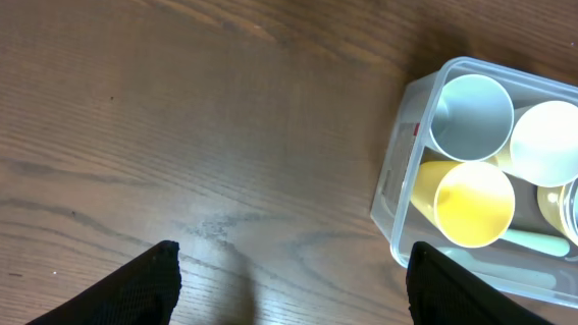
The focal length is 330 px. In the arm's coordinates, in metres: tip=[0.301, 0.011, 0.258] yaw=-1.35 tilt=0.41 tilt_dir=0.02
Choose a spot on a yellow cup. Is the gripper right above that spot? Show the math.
Yellow cup: at (464, 197)
Where the gripper would land: (265, 159)
Error right in the picture ≈ 0.192 m
Error up in the picture ≈ -0.030 m
Picture right, in the arm's axes = (cos(yaw), sin(yaw)) = (cos(-1.35), sin(-1.35)) = (0.219, -0.976)
Picture up, in the arm's axes = (-sin(yaw), cos(yaw)) = (0.976, 0.219)
Move = error right × picture right + error up × picture up = 0.192 × (0.219, -0.976) + (-0.030) × (0.976, 0.219) = (0.013, -0.194) m
Goal = tip + move = (0.301, 0.011) + (0.013, -0.194) = (0.314, -0.183) m
Distance to move = √(0.013² + (-0.194)²) = 0.194 m
Lined up (within 0.02 m)? 0.194 ≥ 0.02, so no
